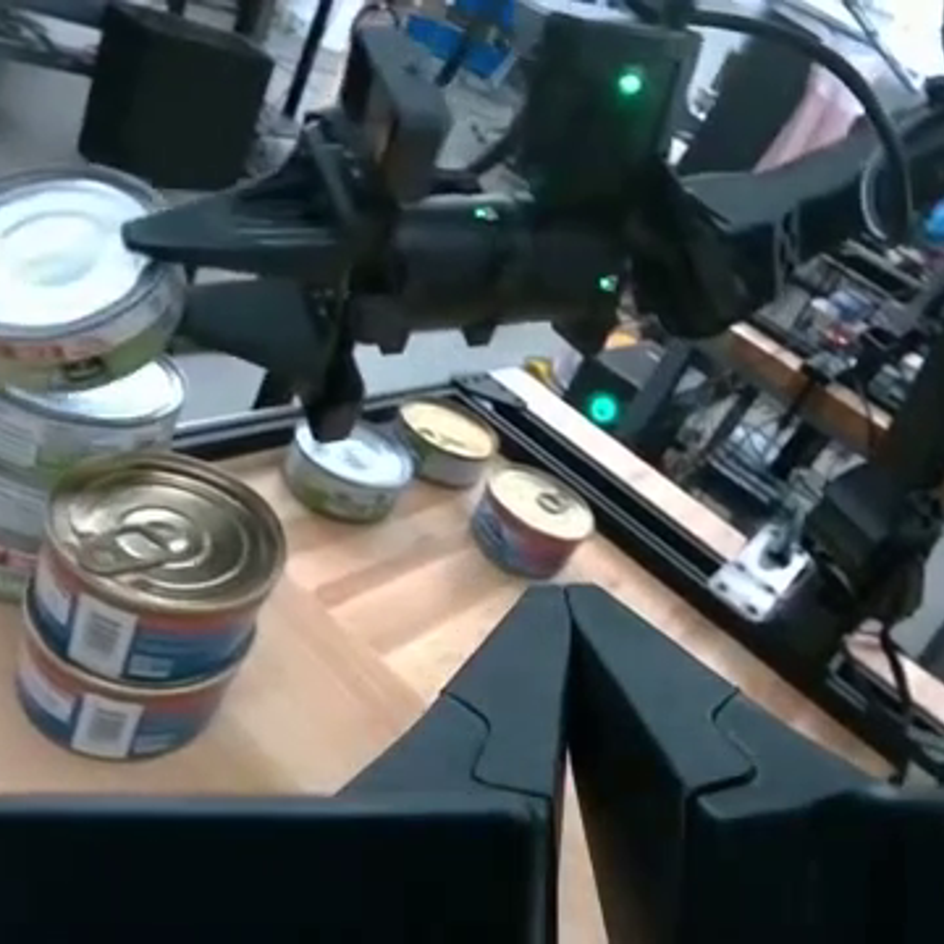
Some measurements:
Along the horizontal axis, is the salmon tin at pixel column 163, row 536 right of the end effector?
no
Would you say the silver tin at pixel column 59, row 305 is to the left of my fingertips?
yes
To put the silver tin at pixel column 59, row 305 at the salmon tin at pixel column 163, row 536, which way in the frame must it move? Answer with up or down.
down
